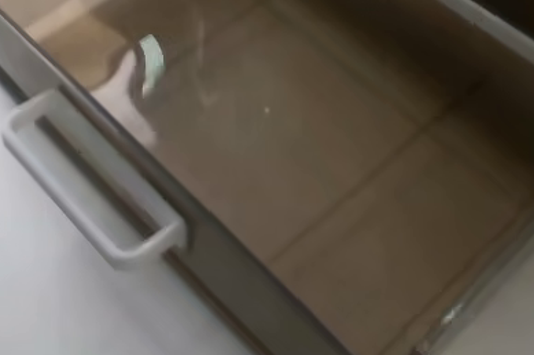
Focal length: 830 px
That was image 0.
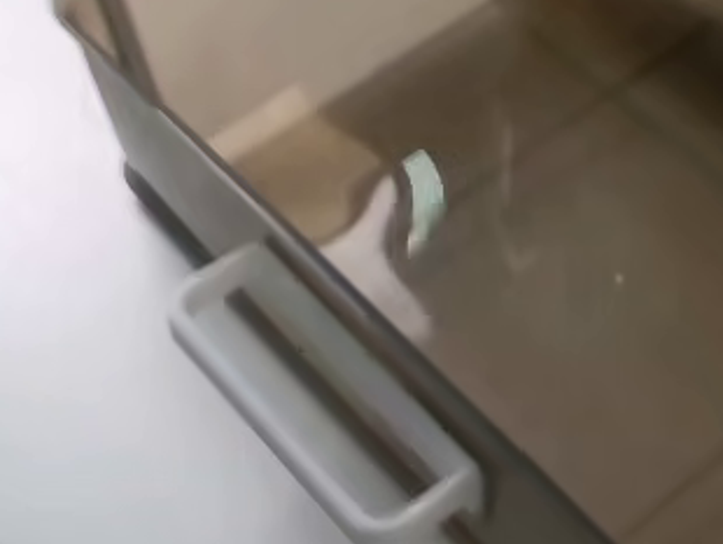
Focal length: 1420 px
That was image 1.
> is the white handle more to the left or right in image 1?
Left
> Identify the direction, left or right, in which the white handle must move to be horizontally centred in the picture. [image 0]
Right
